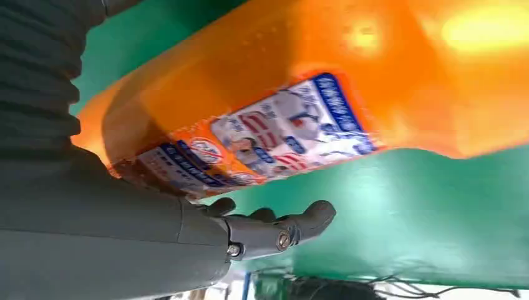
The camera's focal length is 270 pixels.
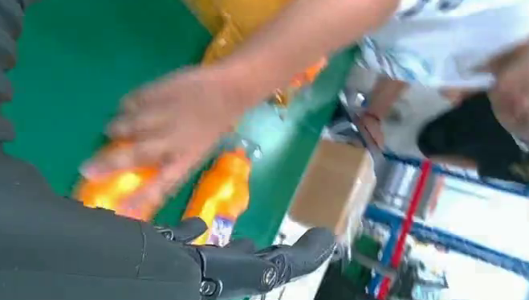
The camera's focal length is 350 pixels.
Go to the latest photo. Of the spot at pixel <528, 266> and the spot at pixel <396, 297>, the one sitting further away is the spot at pixel <396, 297>.
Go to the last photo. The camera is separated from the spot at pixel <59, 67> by 298 mm.
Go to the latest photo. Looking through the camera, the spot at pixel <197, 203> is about 467 mm away.
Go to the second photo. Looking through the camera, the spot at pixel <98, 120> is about 342 mm away.
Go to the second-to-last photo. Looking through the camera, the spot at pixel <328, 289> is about 761 mm away.
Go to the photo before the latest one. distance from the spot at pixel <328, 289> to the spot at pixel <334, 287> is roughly 17 mm
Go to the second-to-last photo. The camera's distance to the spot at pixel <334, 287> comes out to 758 mm.
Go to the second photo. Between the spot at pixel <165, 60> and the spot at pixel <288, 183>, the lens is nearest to the spot at pixel <165, 60>.
